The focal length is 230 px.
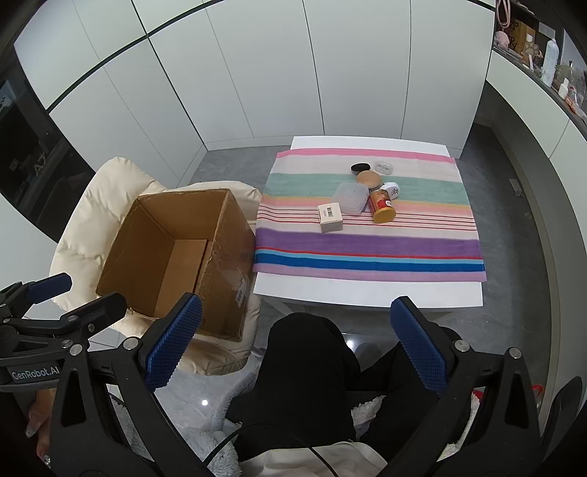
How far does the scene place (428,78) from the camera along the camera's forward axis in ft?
2.56

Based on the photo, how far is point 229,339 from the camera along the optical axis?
0.46m

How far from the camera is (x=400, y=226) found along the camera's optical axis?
51.1cm

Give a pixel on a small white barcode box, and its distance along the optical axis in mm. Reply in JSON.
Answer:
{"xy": [330, 217], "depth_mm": 508}

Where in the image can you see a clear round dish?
(384, 167)

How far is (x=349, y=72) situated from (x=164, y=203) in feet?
3.33

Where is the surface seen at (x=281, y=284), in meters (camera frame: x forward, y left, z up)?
(0.497, 0.028, -0.117)

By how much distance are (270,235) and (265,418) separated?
16.06 inches

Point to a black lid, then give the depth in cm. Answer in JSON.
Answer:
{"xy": [360, 167], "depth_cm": 60.8}

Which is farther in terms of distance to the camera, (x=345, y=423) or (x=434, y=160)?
(x=434, y=160)

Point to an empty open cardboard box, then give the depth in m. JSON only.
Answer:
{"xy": [172, 253], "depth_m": 0.635}

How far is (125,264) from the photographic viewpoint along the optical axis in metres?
0.46

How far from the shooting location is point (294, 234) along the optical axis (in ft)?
1.82

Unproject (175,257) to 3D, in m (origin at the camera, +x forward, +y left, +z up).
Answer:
(0.624, 0.363, -0.080)

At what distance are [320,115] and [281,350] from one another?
1.21m

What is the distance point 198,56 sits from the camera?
0.89 m

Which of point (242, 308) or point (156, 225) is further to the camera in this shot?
point (156, 225)

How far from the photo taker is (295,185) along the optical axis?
0.63 meters

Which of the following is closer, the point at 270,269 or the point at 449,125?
the point at 270,269

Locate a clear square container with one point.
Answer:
(351, 198)

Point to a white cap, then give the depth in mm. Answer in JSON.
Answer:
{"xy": [391, 191], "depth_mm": 521}

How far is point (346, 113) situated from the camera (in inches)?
44.16

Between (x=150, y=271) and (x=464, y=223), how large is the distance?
0.88 m
